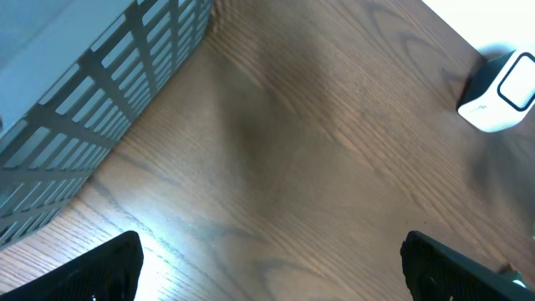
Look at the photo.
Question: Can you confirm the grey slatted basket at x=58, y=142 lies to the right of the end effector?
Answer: Nope

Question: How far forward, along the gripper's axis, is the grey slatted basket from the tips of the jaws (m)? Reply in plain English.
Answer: Something like 0.096 m.

